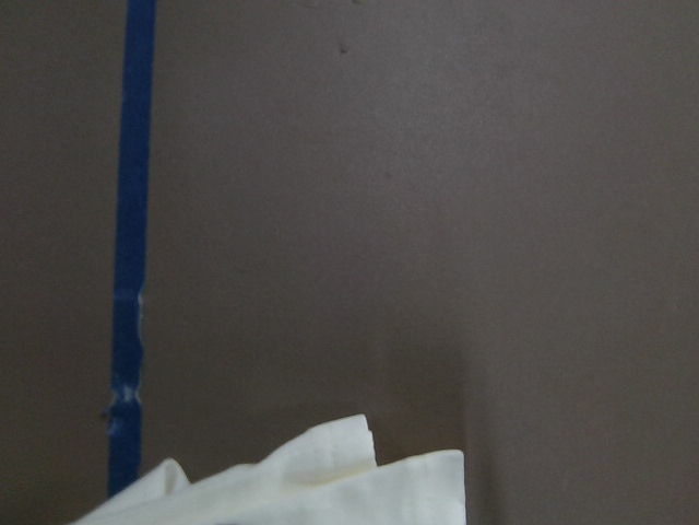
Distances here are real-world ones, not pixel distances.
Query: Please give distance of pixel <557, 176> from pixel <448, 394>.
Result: Around 9.5 cm, point to point.
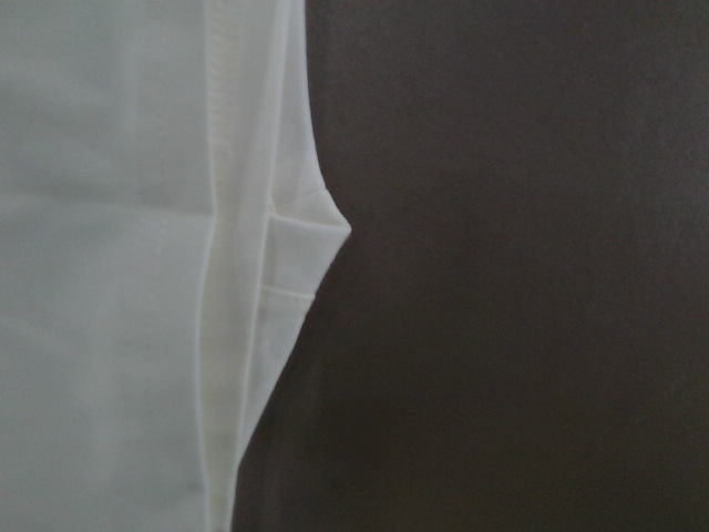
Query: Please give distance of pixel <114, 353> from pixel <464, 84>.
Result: Around 13.3 cm, point to point.
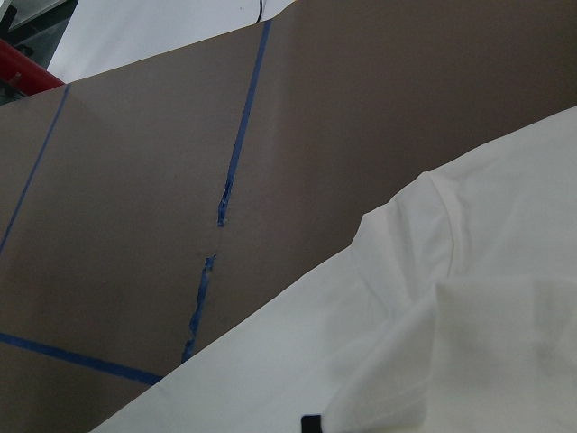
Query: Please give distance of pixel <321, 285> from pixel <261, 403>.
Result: Around 9.7 cm, point to point.
